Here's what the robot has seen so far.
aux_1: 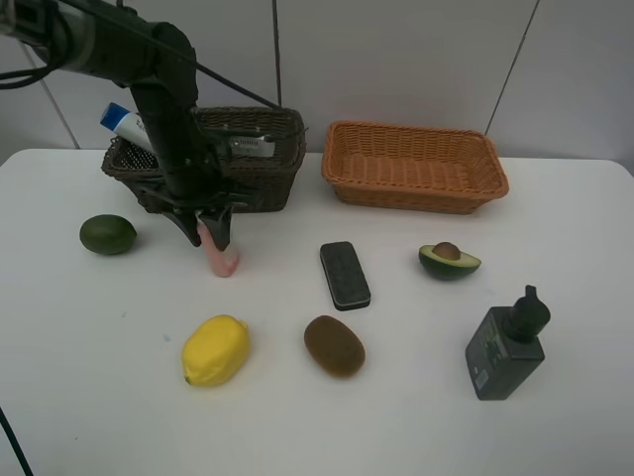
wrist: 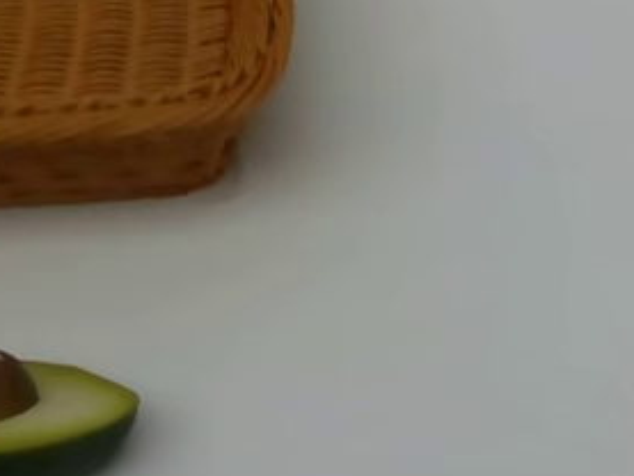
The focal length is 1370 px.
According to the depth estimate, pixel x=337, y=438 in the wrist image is 46 cm from the camera.
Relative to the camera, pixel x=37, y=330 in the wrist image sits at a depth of 51 cm.
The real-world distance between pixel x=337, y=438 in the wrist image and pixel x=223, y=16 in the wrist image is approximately 24 cm.
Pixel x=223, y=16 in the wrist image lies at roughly 63 cm from the camera.
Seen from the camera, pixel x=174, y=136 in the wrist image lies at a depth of 50 cm.
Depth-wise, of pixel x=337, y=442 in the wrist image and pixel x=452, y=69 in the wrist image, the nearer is pixel x=337, y=442 in the wrist image.
